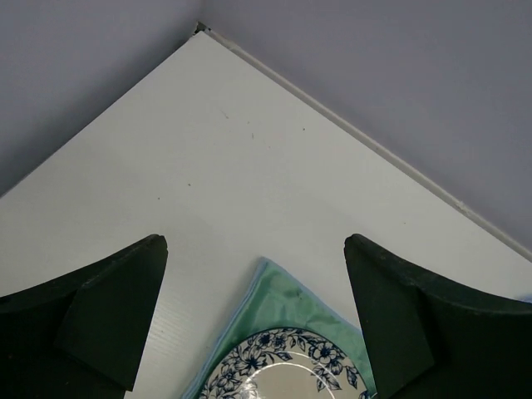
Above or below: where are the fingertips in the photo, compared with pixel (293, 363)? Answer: The fingertips appear above pixel (293, 363) in the photo.
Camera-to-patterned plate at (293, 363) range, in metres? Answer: It's 0.378 meters away.
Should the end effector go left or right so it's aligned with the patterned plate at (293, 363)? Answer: right
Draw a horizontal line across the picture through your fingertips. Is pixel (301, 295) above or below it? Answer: In the picture, pixel (301, 295) is below the fingertips.
